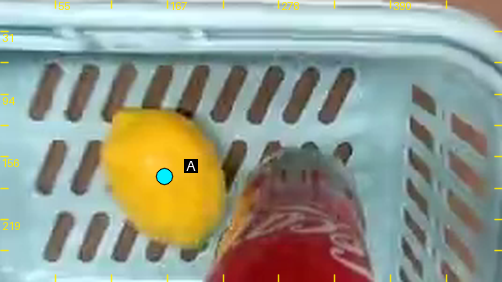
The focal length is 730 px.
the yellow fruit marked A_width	6.5 centimeters
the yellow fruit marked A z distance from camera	39.6 centimeters
